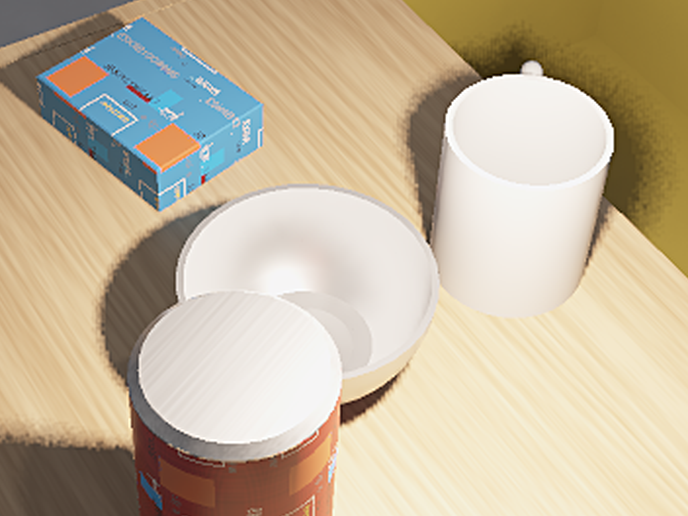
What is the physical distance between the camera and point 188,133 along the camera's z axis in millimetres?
723

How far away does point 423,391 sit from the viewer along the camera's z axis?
2.180ft

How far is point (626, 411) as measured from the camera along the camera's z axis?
2.174 ft

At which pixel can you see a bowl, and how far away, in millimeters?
[323, 270], 692 millimeters

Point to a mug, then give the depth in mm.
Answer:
(516, 225), 650 mm

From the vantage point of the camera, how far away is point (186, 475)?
1.709 ft

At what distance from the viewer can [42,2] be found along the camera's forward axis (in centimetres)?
287.6

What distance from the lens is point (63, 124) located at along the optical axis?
752 millimetres

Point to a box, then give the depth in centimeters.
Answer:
[151,112], 73.2 centimeters

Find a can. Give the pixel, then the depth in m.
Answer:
[235,448], 0.509 m
